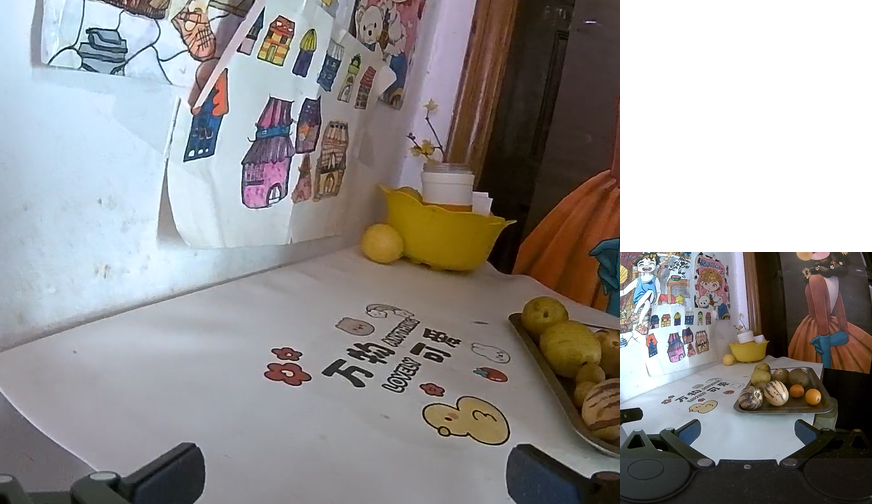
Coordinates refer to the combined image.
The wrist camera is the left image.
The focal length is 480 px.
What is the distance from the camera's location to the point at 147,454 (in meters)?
0.199

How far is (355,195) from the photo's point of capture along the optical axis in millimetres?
676

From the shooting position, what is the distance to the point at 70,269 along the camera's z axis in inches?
11.55

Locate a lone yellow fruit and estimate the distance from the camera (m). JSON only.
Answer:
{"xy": [382, 243], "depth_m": 0.660}

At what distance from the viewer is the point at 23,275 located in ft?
0.849

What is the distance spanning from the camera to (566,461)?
245 mm

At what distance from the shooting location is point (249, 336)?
351 millimetres

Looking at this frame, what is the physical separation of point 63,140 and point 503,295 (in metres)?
0.586

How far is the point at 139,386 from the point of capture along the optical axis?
0.252 meters

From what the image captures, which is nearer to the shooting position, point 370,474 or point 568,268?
point 370,474

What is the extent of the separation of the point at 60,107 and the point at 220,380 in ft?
0.652

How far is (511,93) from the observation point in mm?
945

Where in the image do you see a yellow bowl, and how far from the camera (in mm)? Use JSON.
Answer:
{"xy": [441, 231], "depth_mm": 659}

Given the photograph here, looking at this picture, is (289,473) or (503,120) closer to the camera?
(289,473)

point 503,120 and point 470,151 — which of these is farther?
point 503,120

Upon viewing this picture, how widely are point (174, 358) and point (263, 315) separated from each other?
4.53 inches

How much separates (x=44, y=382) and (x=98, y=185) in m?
0.136

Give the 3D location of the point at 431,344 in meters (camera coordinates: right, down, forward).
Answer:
(0.109, 0.082, 0.410)

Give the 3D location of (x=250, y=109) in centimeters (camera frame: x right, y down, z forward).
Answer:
(-5.5, -13.0, 41.5)
